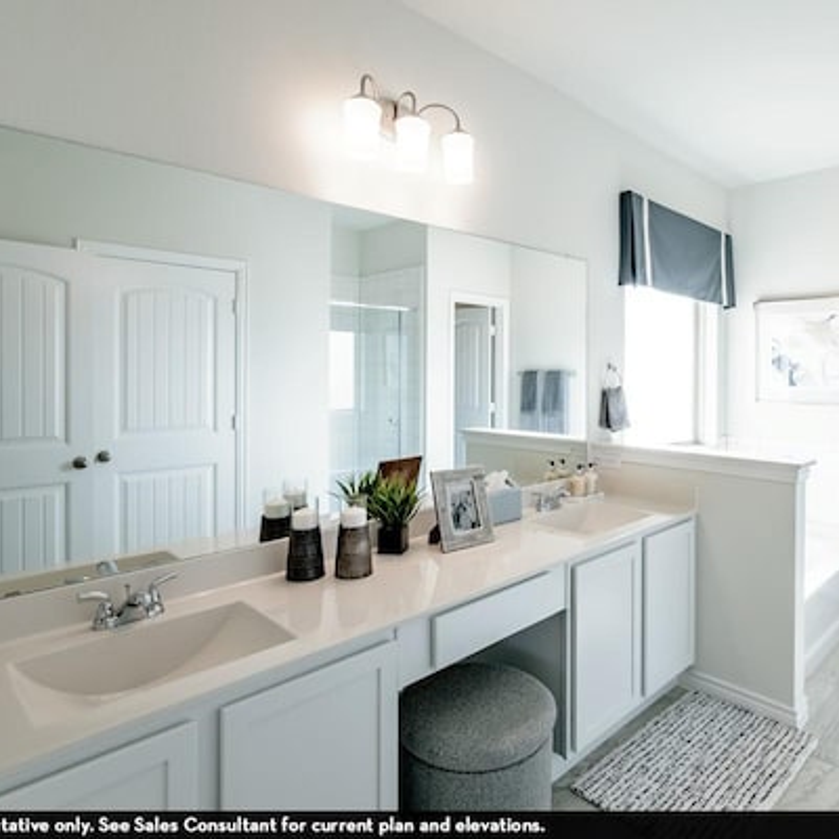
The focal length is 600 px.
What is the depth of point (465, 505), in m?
2.043
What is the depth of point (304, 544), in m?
1.664
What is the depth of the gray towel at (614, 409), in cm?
295.5
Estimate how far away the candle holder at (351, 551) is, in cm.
168.7
